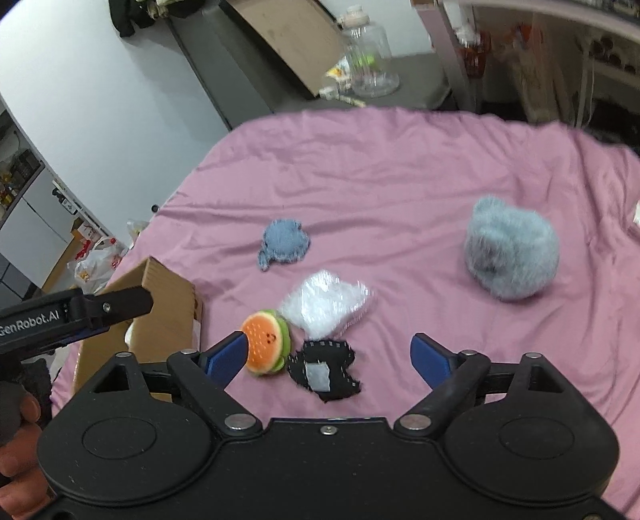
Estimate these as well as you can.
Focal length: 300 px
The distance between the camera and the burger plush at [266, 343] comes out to 0.25 meters.
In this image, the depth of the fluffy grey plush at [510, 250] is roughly 0.20 meters.
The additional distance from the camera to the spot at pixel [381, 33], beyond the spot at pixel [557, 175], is 0.22 meters.
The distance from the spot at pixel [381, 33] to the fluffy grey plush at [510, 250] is 0.58 meters.
